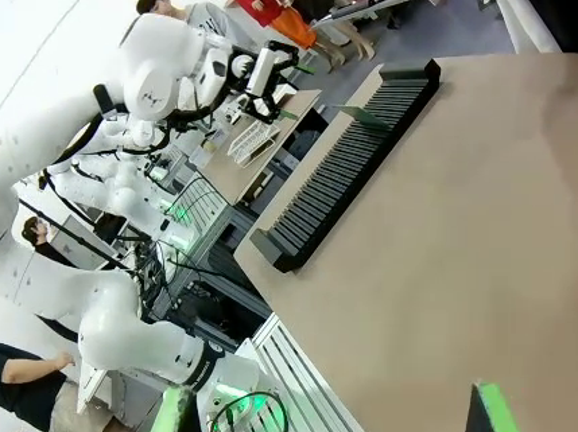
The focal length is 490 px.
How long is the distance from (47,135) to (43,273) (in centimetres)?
25.3

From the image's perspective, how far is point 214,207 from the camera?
213.2cm

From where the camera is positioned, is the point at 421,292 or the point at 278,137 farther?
the point at 278,137

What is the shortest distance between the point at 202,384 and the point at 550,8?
93.1 cm

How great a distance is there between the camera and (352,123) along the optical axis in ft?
3.355

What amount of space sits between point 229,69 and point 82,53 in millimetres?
4472

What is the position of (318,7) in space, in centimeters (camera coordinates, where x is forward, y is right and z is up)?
(393.1, 23.5, 180.9)

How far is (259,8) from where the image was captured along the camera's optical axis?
3.986 m

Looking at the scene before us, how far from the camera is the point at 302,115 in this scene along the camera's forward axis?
196.7 cm

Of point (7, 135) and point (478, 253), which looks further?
point (7, 135)

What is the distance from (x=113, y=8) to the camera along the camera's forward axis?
176.66 inches

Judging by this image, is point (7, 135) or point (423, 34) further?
point (423, 34)

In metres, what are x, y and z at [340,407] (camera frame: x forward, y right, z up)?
(0.780, 0.086, -0.326)

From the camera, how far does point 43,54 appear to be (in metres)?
4.354

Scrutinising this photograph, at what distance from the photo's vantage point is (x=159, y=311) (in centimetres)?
200.6

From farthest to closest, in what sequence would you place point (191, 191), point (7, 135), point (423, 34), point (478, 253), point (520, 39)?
point (423, 34) > point (191, 191) > point (7, 135) > point (520, 39) > point (478, 253)

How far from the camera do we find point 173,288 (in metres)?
2.005

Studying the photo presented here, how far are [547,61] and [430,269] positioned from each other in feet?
1.236

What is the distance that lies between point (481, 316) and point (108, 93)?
756 millimetres

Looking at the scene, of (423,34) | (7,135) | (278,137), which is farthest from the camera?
(423,34)

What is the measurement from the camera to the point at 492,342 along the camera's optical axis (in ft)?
1.473

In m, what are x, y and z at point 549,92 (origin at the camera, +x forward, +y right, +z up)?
(0.598, 0.360, 0.181)

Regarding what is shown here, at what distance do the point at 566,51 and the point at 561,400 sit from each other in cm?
54.6
